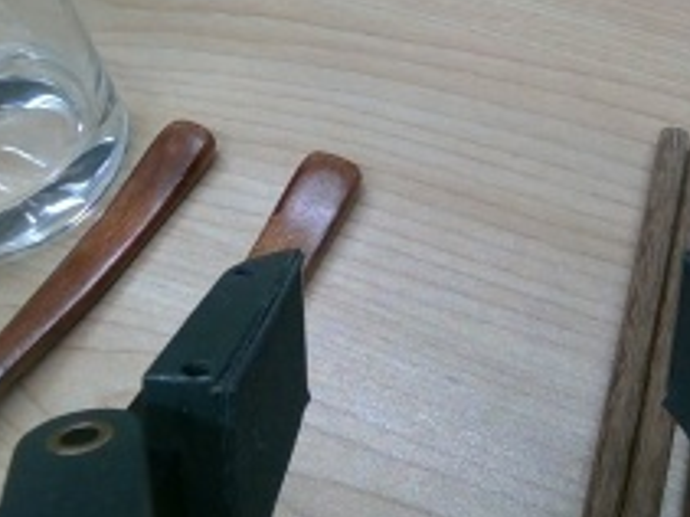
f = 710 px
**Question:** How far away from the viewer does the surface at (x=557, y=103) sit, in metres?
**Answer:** Its depth is about 0.181 m.

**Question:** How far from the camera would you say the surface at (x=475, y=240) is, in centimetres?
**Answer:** Around 16.5 cm.

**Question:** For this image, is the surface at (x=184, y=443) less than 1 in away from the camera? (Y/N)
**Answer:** N

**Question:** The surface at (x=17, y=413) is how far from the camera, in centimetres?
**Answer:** Close to 16.3 cm.

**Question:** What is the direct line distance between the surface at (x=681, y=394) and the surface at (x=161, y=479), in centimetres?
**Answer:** 6.5 cm

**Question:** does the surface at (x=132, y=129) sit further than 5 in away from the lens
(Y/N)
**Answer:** Y

